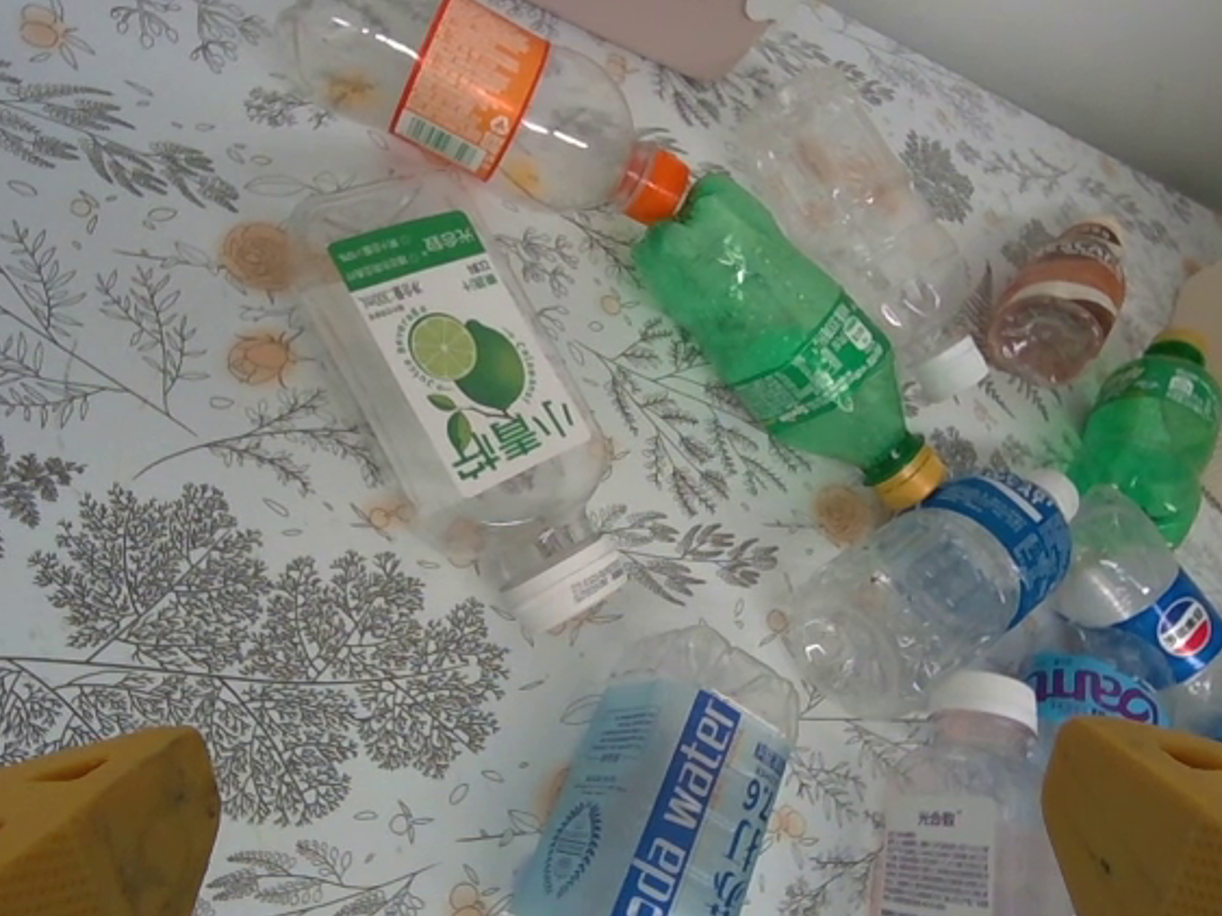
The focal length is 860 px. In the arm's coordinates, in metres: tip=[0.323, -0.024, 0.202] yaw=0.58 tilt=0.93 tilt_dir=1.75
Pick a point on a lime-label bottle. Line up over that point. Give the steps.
Lime-label bottle: pixel (459, 372)
Going straight down, the gripper lands at: (332, 785)
Gap right in the image ≈ 0.020 m
Gap up in the image ≈ 0.124 m
Image right, in the arm's axes = (cos(yaw), sin(yaw)) = (cos(0.58), sin(0.58)) = (0.836, 0.548)
Image up, in the arm's axes = (-sin(yaw), cos(yaw)) = (-0.548, 0.836)
Move = gap right * image right + gap up * image up = 0.020 * (0.836, 0.548) + 0.124 * (-0.548, 0.836) = (-0.051, 0.115) m
Target = tip + move = (0.323, -0.024) + (-0.051, 0.115) = (0.272, 0.091) m
Distance to move = sqrt((-0.051)^2 + 0.115^2) = 0.126 m
Lined up to begin with (within 0.02 m)? 0.126 >= 0.02, so no
